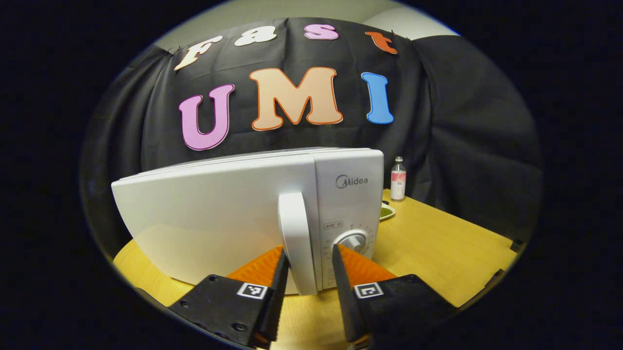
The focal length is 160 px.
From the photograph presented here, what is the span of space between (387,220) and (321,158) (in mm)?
388

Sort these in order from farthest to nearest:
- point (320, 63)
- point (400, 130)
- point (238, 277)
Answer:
point (400, 130) → point (320, 63) → point (238, 277)

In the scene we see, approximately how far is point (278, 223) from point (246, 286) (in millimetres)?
71

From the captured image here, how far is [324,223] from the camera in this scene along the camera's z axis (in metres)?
0.137

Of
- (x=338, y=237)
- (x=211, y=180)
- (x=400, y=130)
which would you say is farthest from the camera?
(x=400, y=130)

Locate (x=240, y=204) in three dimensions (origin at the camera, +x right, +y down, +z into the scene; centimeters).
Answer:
(-6.0, 2.5, 12.2)

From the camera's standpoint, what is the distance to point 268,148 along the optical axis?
53.8 cm

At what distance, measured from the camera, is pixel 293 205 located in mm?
114

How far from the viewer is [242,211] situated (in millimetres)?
124

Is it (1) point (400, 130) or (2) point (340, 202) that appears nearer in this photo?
(2) point (340, 202)

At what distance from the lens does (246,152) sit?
52.9cm

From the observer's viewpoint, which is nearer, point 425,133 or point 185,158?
point 185,158

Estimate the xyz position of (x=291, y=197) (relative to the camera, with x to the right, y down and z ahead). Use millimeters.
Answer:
(-15, 17, 123)

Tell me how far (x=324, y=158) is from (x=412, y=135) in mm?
751

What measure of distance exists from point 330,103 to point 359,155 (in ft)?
1.662

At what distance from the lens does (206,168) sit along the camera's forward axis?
11.3 cm

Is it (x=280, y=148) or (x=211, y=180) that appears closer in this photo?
(x=211, y=180)

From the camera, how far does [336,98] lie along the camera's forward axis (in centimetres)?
53.1

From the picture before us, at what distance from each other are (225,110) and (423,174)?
3.399 ft

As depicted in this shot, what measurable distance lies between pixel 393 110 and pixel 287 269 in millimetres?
763

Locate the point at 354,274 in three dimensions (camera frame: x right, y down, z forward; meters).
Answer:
(0.031, 0.077, 0.087)

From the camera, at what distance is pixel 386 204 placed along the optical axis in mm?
510

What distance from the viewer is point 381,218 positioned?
40.4 centimetres
